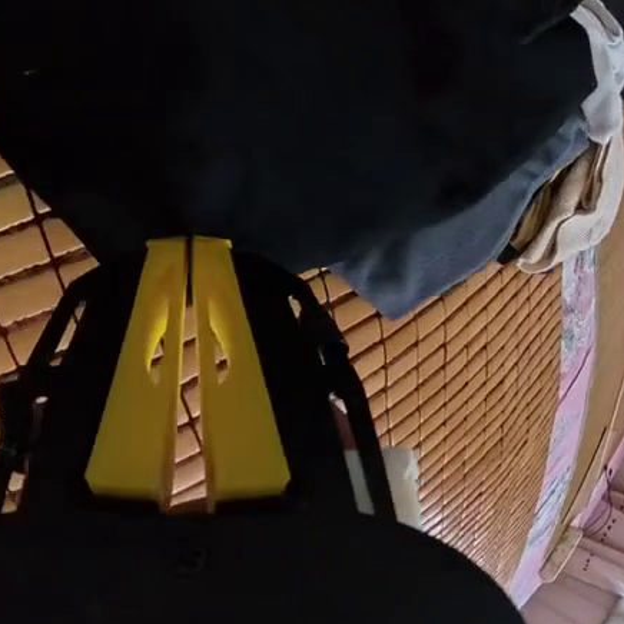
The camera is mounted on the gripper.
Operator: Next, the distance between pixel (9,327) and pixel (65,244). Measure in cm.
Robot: About 4.7 cm
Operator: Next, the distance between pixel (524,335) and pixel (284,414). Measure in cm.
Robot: About 45.9 cm
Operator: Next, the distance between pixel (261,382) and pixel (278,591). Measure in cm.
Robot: About 3.9 cm
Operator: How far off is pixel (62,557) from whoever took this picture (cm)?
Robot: About 4.2 cm
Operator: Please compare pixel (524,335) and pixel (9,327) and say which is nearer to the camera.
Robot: Pixel (9,327)
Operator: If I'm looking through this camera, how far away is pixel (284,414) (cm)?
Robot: About 7.5 cm
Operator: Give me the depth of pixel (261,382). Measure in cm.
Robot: About 7.9 cm
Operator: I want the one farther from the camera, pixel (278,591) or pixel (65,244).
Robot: Pixel (65,244)
